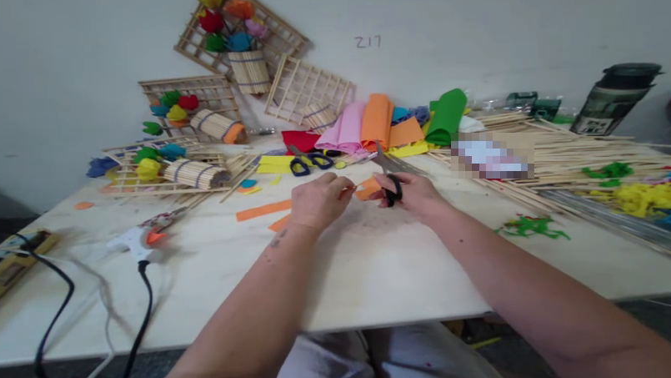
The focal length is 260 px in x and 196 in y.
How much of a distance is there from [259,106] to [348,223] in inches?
21.67

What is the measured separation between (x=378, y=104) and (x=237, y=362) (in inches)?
27.26

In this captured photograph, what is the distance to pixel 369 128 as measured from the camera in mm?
609

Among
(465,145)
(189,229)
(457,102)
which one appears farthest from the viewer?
(457,102)

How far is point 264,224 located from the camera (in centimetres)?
42.9

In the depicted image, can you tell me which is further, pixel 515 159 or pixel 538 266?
pixel 515 159

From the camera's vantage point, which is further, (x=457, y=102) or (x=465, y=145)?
(x=457, y=102)

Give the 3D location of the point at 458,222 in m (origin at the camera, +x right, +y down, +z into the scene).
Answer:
(0.143, 0.051, 0.299)

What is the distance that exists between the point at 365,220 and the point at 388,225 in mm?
38

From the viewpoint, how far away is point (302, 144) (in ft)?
2.188

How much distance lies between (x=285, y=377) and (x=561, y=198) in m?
0.515

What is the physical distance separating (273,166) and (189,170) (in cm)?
16.5

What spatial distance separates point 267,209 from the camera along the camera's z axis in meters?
0.465

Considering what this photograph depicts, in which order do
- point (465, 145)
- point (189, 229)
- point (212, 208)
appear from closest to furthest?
point (189, 229) < point (212, 208) < point (465, 145)

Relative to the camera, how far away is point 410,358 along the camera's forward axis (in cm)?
37.9

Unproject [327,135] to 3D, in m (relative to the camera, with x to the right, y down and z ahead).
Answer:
(-0.019, -0.167, 0.625)

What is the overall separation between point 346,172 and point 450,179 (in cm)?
20.2

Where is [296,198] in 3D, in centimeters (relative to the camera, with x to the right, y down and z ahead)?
(-5.1, 1.6, 34.6)

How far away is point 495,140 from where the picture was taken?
496mm

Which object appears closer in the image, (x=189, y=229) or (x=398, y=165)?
(x=189, y=229)

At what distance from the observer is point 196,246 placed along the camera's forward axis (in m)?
0.396

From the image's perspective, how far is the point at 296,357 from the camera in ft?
1.172

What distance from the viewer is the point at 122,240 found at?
39.5cm
